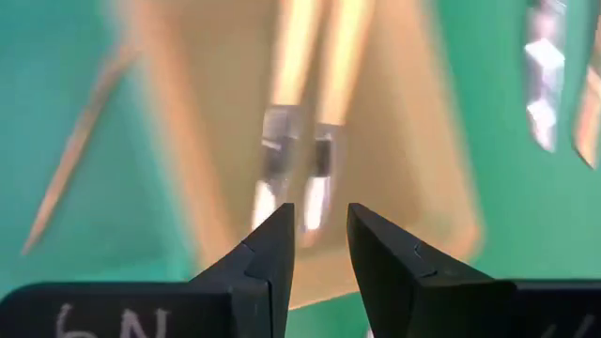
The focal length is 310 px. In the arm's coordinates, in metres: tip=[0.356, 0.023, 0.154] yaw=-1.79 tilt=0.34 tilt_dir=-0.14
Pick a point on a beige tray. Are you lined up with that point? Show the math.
Beige tray: pixel (203, 38)
Where the gripper would land: (319, 186)
Error right in the image ≈ -0.095 m
Error up in the image ≈ 0.121 m
Image right, in the arm's axes = (cos(yaw), sin(yaw)) = (cos(-1.79), sin(-1.79)) = (-0.217, -0.976)
Image up, in the arm's axes = (-sin(yaw), cos(yaw)) = (0.976, -0.217)
Move = error right × image right + error up × image up = -0.095 × (-0.217, -0.976) + 0.121 × (0.976, -0.217) = (0.139, 0.066) m
Goal = tip + move = (0.356, 0.023) + (0.139, 0.066) = (0.495, 0.089) m
Length of the move = √(0.139² + 0.066²) = 0.154 m
Lined up (within 0.02 m)? 0.154 ≥ 0.02, so no
